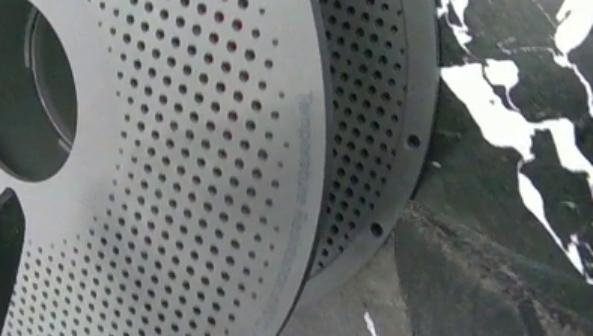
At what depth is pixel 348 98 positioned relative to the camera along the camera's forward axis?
7.66 inches

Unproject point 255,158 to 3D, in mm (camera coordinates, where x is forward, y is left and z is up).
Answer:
(136, 9, 2)

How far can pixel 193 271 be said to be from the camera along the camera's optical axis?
0.155 meters

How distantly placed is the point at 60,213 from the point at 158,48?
6.2 cm

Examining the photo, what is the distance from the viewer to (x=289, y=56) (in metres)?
0.125

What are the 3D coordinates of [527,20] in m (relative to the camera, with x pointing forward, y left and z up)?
(0.165, -0.056, 0.036)

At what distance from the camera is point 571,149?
0.169 m

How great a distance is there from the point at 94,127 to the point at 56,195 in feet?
0.092

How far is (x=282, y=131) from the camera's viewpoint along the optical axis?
131mm

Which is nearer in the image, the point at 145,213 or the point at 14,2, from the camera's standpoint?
the point at 145,213

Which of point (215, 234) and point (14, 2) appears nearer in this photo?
point (215, 234)

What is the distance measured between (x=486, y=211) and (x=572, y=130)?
3.1 centimetres

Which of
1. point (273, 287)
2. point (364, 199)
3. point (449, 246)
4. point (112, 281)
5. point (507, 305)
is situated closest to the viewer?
point (507, 305)

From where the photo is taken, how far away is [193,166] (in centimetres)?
14.4

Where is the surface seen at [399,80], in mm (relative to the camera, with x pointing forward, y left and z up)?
(185, -28, 24)

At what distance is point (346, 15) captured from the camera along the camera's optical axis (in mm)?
188

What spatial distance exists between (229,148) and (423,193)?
0.075m

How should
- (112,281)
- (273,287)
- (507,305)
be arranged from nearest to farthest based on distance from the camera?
1. (507,305)
2. (273,287)
3. (112,281)

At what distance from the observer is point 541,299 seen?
3.68 inches

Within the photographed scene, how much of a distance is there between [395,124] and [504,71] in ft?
0.109

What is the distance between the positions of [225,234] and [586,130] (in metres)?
0.091

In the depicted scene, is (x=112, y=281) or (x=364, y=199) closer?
(x=112, y=281)

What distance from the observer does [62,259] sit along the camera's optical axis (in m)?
0.178
